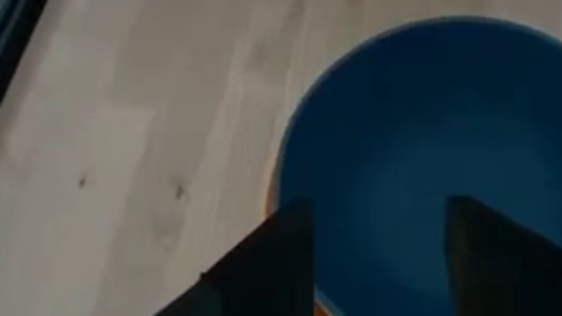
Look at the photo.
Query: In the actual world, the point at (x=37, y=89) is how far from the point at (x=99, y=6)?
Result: 3 inches
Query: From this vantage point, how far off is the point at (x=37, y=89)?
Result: 18 inches
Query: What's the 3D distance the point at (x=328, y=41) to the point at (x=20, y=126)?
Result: 9 inches
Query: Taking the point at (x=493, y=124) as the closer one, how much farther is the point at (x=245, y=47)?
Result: 5 inches
